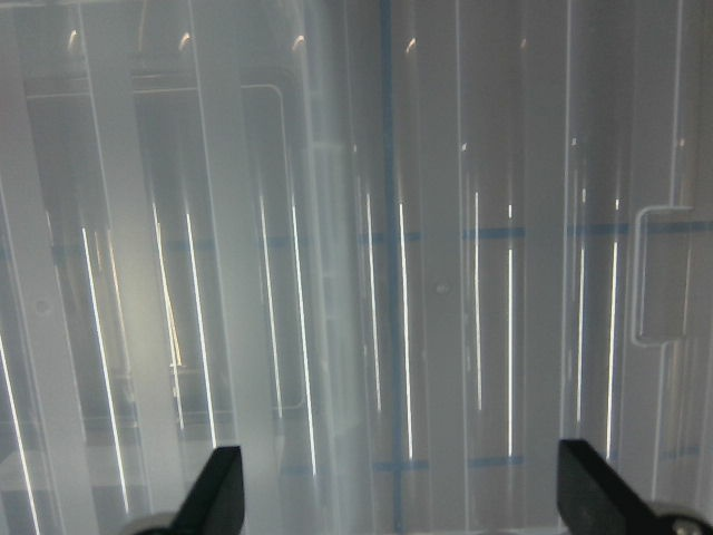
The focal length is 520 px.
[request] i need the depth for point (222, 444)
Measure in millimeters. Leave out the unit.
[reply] 384
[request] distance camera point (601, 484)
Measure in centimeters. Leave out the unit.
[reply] 12.0
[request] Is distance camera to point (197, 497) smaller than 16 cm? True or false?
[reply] true
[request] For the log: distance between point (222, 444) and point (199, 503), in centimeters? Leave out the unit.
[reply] 28.8
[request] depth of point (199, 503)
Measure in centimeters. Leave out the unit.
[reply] 11.5
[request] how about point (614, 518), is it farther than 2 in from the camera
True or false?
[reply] true
